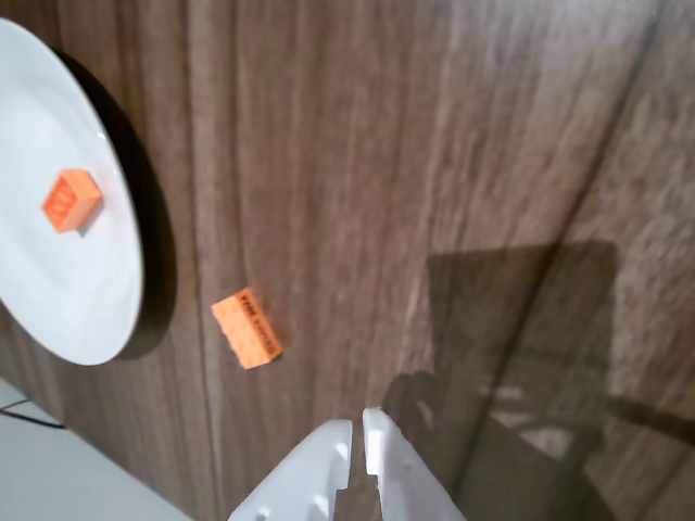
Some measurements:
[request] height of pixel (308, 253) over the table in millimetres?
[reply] 0
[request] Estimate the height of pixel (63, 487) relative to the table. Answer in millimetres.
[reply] 32
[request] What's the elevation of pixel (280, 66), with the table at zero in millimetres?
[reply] 0
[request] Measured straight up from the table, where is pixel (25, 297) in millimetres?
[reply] 20
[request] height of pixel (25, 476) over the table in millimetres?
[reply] 45
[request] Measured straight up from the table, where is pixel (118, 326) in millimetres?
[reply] 24
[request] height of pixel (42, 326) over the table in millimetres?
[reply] 22
